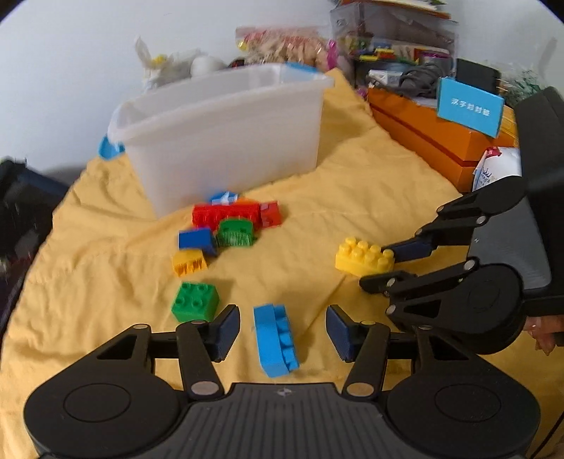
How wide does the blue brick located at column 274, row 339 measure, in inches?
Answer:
0.9 in or so.
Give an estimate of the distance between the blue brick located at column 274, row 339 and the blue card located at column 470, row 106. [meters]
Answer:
About 0.359 m.
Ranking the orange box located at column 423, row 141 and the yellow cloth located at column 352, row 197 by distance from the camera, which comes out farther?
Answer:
The orange box is farther.
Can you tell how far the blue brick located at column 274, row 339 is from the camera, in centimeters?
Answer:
Somewhere near 15.7 cm.
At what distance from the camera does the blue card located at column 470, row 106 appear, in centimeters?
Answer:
23.7 cm, roughly.
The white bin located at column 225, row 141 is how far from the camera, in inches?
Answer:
The depth is 10.3 in.
